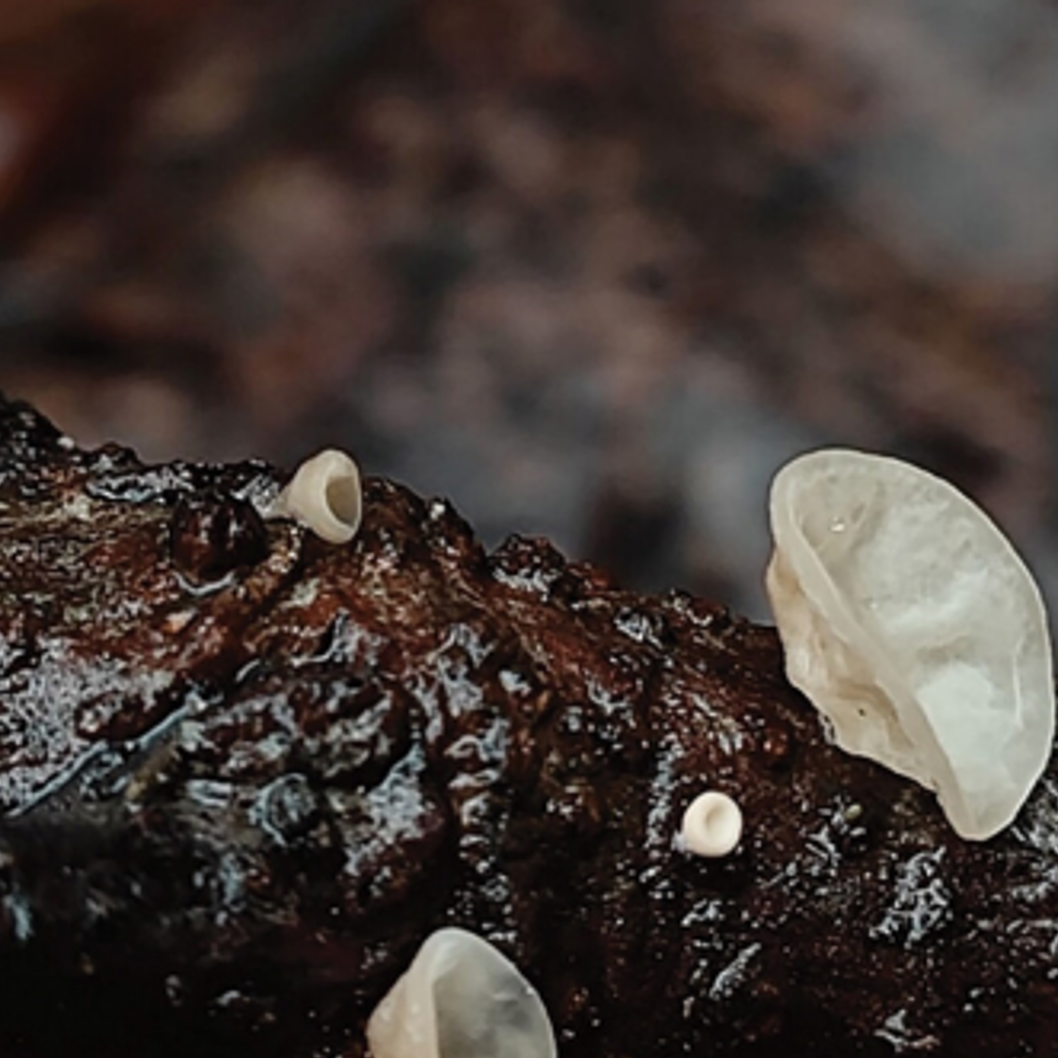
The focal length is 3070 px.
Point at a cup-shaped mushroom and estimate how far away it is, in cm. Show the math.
Location: (912, 631)
Opposite edges: (810, 455), (1018, 810)
Apparent span = √((1018 − 810)² + (810 − 455)²) = 411 px
True span ≈ 1.5 cm
Distance from the camera = focal length × true span ÷ apparent span = 3070 × 1.5 ÷ 411 = 11.2 cm
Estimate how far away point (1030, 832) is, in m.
0.112
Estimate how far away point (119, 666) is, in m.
0.107
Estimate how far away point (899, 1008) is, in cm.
11.1
